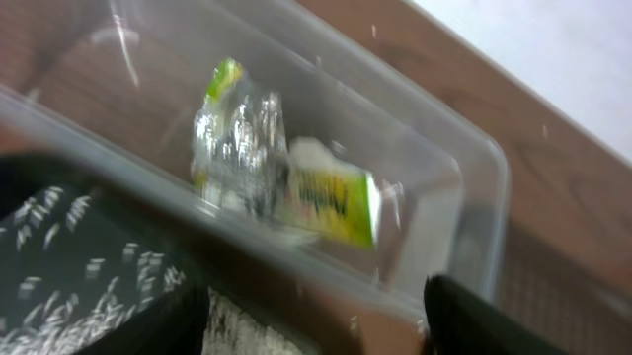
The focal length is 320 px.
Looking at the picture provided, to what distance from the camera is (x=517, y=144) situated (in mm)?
387

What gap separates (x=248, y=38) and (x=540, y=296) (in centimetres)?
36.5

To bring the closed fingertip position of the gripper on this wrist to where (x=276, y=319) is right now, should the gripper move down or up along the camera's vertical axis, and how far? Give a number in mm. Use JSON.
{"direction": "down", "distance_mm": 66}

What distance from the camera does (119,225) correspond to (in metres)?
0.20

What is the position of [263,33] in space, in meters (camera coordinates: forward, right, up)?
(0.209, -0.036, 0.095)

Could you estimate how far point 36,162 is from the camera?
0.18 m

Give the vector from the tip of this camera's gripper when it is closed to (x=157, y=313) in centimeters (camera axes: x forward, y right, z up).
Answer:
(-2.7, -3.3, 0.5)

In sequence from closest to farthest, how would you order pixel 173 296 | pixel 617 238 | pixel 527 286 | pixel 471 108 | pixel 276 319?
1. pixel 173 296
2. pixel 276 319
3. pixel 527 286
4. pixel 471 108
5. pixel 617 238

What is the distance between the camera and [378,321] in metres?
0.25

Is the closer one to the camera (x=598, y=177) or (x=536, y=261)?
(x=536, y=261)

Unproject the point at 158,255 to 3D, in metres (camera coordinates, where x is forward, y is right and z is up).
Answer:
(0.206, -0.103, -0.050)

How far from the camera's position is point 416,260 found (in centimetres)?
24.4

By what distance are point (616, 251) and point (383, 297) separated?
35.1 centimetres

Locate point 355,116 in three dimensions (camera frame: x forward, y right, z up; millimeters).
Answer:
(236, 28, 45)

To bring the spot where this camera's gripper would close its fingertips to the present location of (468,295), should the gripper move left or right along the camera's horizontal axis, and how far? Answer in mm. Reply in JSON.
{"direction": "right", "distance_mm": 37}

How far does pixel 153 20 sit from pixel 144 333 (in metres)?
0.24

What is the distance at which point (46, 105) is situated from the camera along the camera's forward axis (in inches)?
8.20

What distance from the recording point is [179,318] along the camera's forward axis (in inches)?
2.95

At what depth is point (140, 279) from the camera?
199 millimetres

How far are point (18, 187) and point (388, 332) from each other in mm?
267

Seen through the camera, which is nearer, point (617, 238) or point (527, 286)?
point (527, 286)

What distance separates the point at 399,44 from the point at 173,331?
0.36 meters

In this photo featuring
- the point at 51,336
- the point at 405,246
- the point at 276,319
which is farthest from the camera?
the point at 405,246

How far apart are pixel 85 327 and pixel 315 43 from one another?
217 millimetres

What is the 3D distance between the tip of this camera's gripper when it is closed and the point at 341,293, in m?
0.16

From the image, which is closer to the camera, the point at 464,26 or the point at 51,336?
the point at 51,336

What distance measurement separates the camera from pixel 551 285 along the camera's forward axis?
0.33 meters
